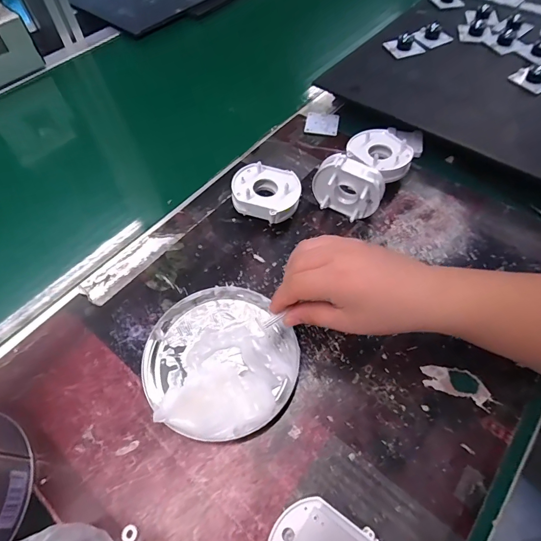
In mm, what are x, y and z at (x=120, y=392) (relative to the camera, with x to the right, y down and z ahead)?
(-125, 102, 306)

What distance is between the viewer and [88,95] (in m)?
0.715

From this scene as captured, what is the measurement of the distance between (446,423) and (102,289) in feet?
1.072

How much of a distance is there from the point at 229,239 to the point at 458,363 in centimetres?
24.3

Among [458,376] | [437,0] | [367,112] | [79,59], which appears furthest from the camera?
[79,59]

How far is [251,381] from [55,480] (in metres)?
0.160

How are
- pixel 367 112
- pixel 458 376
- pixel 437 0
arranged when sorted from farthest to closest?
pixel 437 0, pixel 367 112, pixel 458 376

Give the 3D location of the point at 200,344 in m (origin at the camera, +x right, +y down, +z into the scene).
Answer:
(-0.063, 0.066, 0.326)

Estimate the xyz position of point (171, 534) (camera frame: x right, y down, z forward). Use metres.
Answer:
(-0.068, 0.182, 0.254)

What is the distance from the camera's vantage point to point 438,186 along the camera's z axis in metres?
0.426

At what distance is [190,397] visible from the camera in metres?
0.276

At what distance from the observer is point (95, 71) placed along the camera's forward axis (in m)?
0.690

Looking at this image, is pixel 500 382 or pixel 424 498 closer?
pixel 424 498

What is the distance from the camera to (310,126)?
1.578 feet

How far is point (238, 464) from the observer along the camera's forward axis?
0.276 meters

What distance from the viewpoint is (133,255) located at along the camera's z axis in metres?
0.382

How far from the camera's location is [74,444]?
0.934ft

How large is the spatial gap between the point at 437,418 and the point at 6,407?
34.6cm

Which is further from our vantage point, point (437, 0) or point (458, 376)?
point (437, 0)

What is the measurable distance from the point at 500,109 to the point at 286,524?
48.5 cm

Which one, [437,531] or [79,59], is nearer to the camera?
[437,531]

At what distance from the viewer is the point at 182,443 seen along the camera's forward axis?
0.929 feet

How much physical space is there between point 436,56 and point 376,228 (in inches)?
11.76
